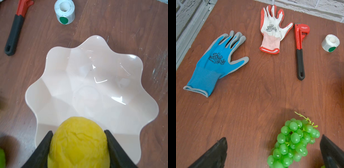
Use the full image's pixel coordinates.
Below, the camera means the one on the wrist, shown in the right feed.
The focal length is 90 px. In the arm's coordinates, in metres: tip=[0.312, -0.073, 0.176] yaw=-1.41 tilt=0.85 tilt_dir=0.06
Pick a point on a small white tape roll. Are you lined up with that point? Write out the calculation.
Small white tape roll: pixel (330, 42)
Where the gripper would land if it went straight down: (266, 133)
Gap right in the image ~ 0.223 m
Gap up in the image ~ 0.274 m
Image right, in the arm's axes = (cos(yaw), sin(yaw)) = (cos(-1.41), sin(-1.41)) = (0.160, -0.987)
Image up, in the arm's axes = (-sin(yaw), cos(yaw)) = (0.987, 0.160)
Move = gap right * image right + gap up * image up = 0.223 * (0.160, -0.987) + 0.274 * (0.987, 0.160) = (0.306, -0.176) m
Target = tip + move = (0.312, -0.073) + (0.306, -0.176) = (0.618, -0.249) m
Distance to move = sqrt(0.306**2 + (-0.176)**2) = 0.353 m
Lined up (within 0.02 m)? 0.353 >= 0.02, so no
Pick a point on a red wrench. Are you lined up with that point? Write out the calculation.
Red wrench: pixel (300, 48)
Where the gripper would land if it went straight down: (266, 133)
Gap right in the image ~ 0.114 m
Gap up in the image ~ 0.257 m
Image right, in the arm's axes = (cos(yaw), sin(yaw)) = (cos(-1.41), sin(-1.41)) = (0.160, -0.987)
Image up, in the arm's axes = (-sin(yaw), cos(yaw)) = (0.987, 0.160)
Move = gap right * image right + gap up * image up = 0.114 * (0.160, -0.987) + 0.257 * (0.987, 0.160) = (0.272, -0.071) m
Target = tip + move = (0.312, -0.073) + (0.272, -0.071) = (0.584, -0.144) m
Distance to move = sqrt(0.272**2 + (-0.071)**2) = 0.281 m
Lined up (within 0.02 m)? 0.281 >= 0.02, so no
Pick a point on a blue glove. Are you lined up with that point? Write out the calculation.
Blue glove: pixel (218, 62)
Where the gripper would land if it went straight down: (266, 133)
Gap right in the image ~ -0.150 m
Gap up in the image ~ 0.186 m
Image right, in the arm's axes = (cos(yaw), sin(yaw)) = (cos(-1.41), sin(-1.41)) = (0.160, -0.987)
Image up, in the arm's axes = (-sin(yaw), cos(yaw)) = (0.987, 0.160)
Move = gap right * image right + gap up * image up = -0.150 * (0.160, -0.987) + 0.186 * (0.987, 0.160) = (0.160, 0.178) m
Target = tip + move = (0.312, -0.073) + (0.160, 0.178) = (0.472, 0.105) m
Distance to move = sqrt(0.160**2 + 0.178**2) = 0.239 m
Lined up (within 0.02 m)? 0.239 >= 0.02, so no
